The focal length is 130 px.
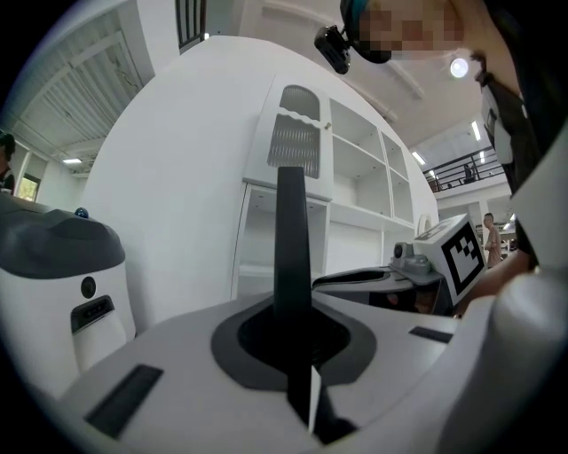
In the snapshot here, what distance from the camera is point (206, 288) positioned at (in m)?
0.52

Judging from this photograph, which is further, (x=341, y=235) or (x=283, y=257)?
(x=341, y=235)

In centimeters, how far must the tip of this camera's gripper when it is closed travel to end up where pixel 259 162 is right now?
36.3

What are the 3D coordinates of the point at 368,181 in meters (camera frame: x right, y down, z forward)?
(0.498, -0.273, 0.713)

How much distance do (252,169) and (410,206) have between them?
3.089 ft

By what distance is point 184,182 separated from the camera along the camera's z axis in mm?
536

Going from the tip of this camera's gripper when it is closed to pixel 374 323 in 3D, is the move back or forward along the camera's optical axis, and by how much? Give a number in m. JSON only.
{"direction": "back", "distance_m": 0.057}

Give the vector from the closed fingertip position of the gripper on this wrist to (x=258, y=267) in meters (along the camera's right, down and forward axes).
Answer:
(-0.099, 0.083, 0.318)

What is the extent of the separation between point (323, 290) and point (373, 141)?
972mm

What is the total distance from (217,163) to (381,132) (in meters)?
1.00

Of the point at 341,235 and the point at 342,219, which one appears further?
the point at 341,235

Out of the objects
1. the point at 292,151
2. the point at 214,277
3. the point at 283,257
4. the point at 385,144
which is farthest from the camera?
the point at 385,144

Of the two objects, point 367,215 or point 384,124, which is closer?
point 367,215

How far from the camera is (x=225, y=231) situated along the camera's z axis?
57.5cm

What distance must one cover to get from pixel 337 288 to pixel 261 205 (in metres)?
0.45

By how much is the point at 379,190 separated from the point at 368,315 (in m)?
0.79

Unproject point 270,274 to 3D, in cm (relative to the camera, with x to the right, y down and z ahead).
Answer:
(-4.4, 13.4, 36.0)

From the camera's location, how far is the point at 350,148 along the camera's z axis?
550 millimetres

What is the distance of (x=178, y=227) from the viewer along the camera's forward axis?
514mm

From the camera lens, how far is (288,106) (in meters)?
0.43

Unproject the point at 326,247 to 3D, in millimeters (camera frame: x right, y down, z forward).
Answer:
(130, 70, 424)

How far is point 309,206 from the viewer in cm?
46.5

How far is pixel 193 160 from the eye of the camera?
0.56 meters

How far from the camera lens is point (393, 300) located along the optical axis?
95 millimetres

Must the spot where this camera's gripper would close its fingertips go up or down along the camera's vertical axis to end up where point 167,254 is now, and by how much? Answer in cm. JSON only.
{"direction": "down", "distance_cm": 7.7}

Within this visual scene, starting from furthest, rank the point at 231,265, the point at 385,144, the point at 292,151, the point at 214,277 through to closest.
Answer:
the point at 385,144 > the point at 214,277 > the point at 292,151 > the point at 231,265

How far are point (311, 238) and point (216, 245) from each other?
0.41 m
